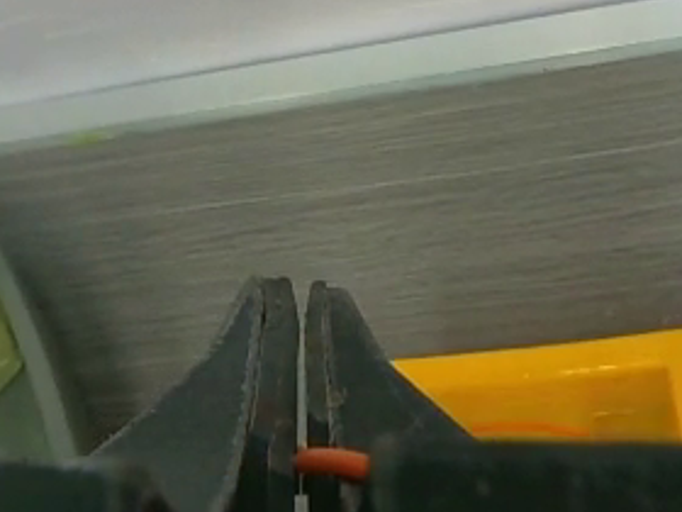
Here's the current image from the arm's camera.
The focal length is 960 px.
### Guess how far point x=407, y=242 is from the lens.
About 15.6in.

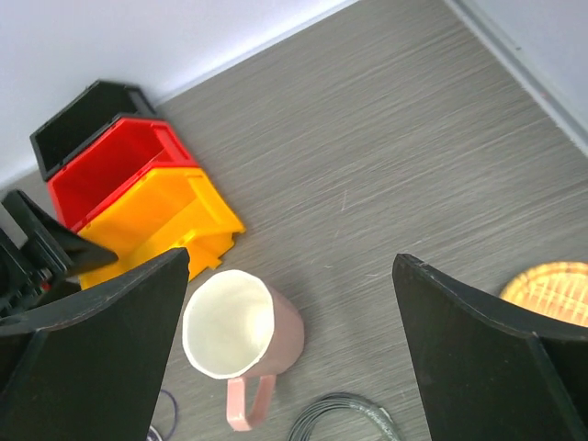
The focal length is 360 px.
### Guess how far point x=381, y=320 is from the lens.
About 13.9in.

